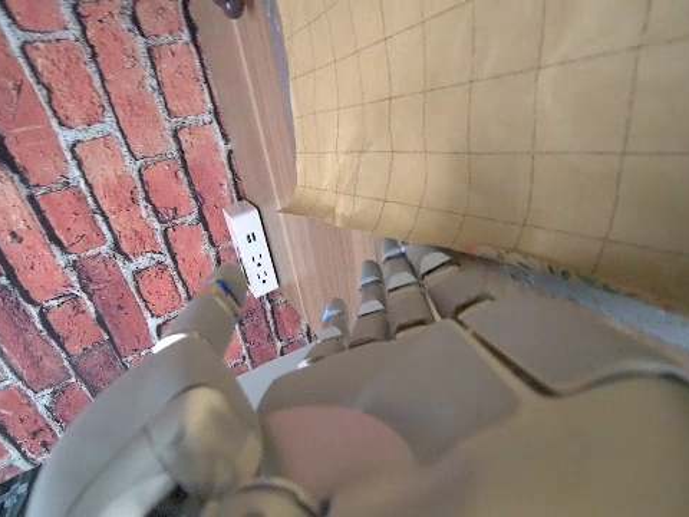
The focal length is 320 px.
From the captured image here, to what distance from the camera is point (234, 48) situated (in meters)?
0.347

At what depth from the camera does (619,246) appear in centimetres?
11.6

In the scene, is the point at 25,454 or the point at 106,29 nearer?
the point at 106,29

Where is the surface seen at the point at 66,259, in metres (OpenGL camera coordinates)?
(-0.413, -0.001, -0.430)

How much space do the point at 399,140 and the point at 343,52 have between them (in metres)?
0.064

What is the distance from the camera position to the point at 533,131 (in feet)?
0.410

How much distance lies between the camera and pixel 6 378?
42.8 centimetres

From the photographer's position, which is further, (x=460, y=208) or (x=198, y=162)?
(x=198, y=162)

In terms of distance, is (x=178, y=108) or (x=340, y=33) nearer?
(x=340, y=33)

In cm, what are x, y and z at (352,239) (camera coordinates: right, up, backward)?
(0.5, 1.4, -26.8)

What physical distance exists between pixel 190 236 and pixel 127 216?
9.7cm

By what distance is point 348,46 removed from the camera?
0.190 meters

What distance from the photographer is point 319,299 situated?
39.7 centimetres

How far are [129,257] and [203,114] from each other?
0.784ft

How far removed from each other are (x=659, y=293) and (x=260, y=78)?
325 millimetres

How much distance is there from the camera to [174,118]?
0.460m

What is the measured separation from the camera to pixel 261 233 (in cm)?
49.7
